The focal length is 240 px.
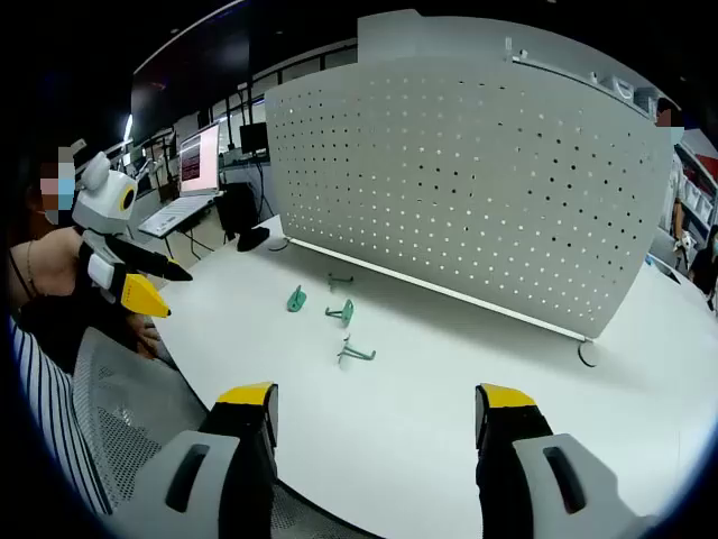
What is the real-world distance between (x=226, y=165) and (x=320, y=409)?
3.342m

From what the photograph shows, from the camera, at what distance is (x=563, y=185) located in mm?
208

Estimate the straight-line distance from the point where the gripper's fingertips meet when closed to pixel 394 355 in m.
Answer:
0.185

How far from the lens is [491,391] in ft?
0.291

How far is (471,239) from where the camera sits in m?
0.323

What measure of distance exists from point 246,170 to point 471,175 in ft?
8.795

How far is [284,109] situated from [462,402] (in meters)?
0.567

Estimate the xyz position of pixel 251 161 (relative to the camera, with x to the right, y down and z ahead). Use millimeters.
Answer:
(-1368, -1300, 2203)

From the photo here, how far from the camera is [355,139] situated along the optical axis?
1.082ft

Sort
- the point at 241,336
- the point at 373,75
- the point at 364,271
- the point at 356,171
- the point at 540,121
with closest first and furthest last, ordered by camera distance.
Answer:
the point at 540,121
the point at 373,75
the point at 241,336
the point at 356,171
the point at 364,271

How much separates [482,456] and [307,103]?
0.485 meters

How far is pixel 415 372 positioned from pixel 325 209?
334mm

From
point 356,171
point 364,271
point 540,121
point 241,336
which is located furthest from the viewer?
point 364,271

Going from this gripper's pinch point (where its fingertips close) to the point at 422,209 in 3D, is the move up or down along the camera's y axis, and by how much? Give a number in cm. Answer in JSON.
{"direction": "up", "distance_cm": 15.5}

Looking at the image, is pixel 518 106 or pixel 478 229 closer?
pixel 518 106

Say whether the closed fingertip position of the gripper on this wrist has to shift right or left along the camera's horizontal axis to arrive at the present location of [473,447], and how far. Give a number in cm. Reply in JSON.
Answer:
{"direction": "right", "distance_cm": 9.9}

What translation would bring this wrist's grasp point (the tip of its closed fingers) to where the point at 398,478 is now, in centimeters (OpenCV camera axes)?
(1.5, 14.9, 4.5)

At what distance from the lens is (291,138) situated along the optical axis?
1.279ft

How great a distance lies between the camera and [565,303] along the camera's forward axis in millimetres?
279

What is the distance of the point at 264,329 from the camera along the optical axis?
33.8cm

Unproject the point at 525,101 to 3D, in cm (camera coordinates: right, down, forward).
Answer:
(18.1, -20.7, 17.8)

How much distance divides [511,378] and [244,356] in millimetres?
375

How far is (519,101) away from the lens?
183mm

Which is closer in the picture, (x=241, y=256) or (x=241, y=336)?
(x=241, y=336)

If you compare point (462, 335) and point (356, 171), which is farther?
point (356, 171)

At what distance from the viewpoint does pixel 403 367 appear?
11.31 inches

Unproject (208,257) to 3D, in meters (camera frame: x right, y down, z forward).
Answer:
(-0.443, -0.049, 0.525)
